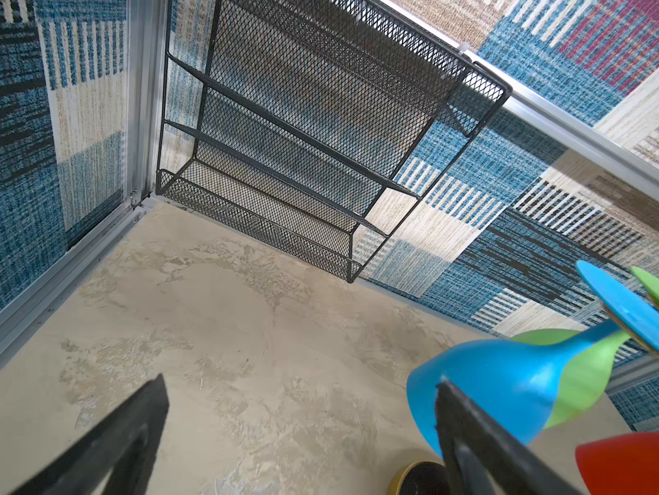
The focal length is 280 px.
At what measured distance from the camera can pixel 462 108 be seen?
15.88 inches

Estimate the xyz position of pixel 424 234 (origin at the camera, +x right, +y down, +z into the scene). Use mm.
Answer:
(185, -25, 579)

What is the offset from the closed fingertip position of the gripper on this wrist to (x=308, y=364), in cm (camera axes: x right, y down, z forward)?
(-2.2, 11.1, 31.5)

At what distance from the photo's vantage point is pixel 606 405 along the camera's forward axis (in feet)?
2.391

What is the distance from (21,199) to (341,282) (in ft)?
1.589

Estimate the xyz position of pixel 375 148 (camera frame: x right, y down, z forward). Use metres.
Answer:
(0.073, -0.155, 0.467)

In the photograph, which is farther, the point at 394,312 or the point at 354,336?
the point at 394,312

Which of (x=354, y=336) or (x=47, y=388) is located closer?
(x=47, y=388)

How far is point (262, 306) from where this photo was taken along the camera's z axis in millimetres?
435

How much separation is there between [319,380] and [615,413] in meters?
0.759

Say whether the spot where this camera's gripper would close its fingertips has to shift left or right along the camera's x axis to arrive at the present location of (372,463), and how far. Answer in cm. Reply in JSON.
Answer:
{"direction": "right", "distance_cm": 6.2}

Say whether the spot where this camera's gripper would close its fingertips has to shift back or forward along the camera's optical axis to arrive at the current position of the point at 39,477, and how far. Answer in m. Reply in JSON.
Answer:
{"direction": "back", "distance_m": 0.047}

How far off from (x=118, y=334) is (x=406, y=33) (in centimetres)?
48.8

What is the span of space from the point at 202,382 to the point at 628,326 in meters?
0.367

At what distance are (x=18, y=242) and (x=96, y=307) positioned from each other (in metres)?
0.114

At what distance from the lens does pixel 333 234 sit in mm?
524

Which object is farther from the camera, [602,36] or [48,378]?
[602,36]

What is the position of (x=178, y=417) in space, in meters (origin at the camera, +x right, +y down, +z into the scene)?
(-0.165, 0.172, 0.288)

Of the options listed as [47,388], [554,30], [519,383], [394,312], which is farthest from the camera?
[394,312]

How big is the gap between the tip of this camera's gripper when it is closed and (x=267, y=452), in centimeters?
28.0

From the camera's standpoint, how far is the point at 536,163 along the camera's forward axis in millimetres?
488

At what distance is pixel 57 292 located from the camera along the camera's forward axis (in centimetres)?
31.2

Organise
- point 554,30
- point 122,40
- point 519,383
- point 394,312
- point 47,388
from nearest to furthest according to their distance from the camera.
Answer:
point 519,383, point 47,388, point 122,40, point 554,30, point 394,312

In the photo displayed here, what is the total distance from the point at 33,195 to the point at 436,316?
71.4 cm

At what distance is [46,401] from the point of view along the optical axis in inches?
9.55

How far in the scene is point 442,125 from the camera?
1.497 feet

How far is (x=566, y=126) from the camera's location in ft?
1.335
